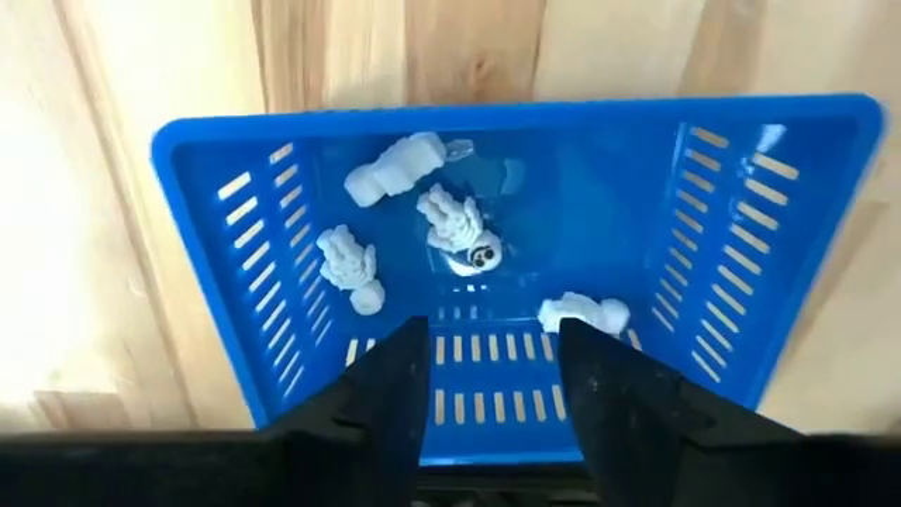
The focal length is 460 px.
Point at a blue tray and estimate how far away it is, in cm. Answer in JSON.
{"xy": [704, 213], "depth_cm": 14.3}
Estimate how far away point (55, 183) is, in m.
0.156
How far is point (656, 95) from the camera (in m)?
0.145
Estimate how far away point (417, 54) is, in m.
0.137
